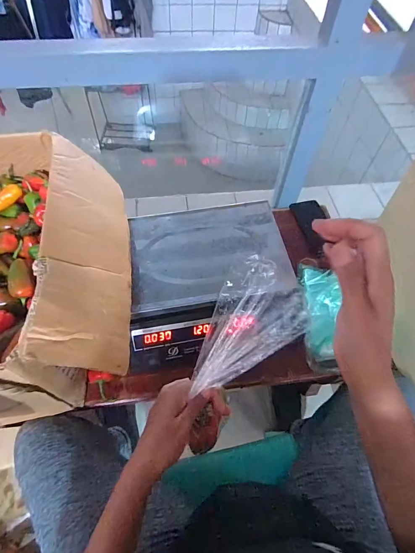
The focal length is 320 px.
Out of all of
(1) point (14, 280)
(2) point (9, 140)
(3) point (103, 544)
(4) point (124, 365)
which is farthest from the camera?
(2) point (9, 140)

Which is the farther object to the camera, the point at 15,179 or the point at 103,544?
the point at 15,179

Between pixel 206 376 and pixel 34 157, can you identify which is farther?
pixel 34 157

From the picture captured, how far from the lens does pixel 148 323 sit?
0.59 meters

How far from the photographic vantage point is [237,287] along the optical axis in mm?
370

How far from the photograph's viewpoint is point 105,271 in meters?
0.51

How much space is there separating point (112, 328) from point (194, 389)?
16.3 cm

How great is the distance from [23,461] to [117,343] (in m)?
0.24

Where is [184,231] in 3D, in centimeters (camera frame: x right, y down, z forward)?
(-4.8, -9.4, 66.5)

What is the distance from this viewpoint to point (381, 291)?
266mm

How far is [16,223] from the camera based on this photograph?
0.63 metres

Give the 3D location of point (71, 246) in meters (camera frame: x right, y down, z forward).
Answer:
(-0.214, -0.047, 0.499)

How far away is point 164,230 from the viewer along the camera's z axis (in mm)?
667

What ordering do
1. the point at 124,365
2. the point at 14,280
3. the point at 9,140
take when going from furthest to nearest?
the point at 9,140 → the point at 14,280 → the point at 124,365

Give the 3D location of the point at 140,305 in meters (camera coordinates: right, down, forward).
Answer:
(-0.124, 0.054, 0.582)

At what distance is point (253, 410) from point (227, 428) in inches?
3.86

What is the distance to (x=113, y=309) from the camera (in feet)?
1.58

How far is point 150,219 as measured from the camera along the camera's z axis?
685 mm

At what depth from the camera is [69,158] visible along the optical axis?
0.58 meters

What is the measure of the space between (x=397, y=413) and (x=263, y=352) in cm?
14.6

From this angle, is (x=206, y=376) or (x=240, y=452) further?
(x=240, y=452)

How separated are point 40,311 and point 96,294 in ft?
0.28

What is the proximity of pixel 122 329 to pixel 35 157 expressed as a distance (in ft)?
1.35
